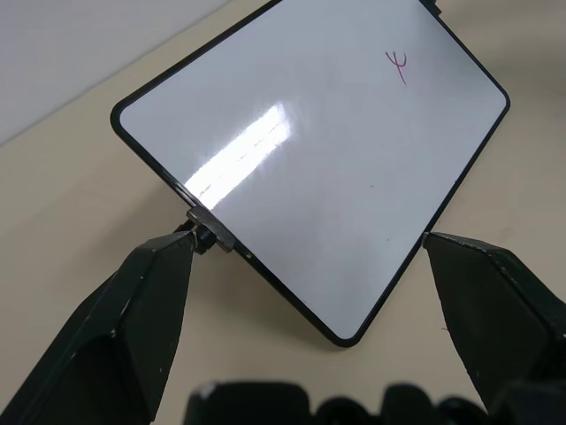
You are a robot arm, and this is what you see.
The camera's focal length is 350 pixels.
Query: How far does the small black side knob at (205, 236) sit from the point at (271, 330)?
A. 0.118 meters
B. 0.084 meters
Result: B
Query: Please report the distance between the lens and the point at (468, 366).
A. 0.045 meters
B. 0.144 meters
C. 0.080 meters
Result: C
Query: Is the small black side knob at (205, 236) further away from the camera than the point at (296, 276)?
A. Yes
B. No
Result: B
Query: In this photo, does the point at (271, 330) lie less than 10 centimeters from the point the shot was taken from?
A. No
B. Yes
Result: A
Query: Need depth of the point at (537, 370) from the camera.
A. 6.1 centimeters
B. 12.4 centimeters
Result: A
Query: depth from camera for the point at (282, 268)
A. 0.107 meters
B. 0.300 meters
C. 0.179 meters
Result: C
